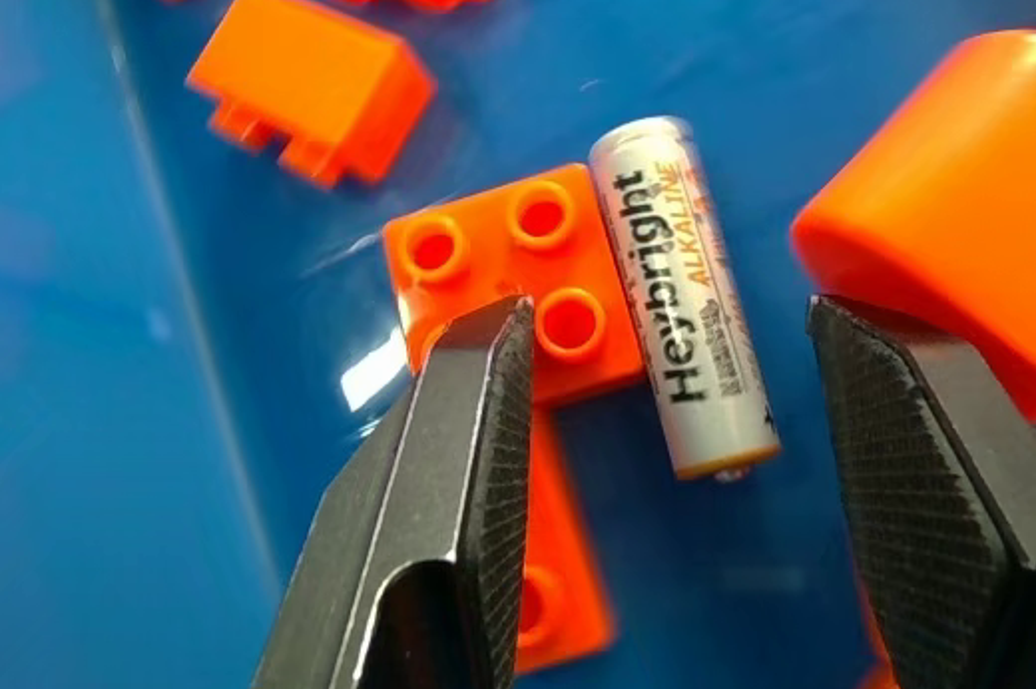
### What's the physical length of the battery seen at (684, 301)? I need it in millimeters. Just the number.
52

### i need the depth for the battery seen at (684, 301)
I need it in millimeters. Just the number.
107

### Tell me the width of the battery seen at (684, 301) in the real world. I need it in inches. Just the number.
0.6

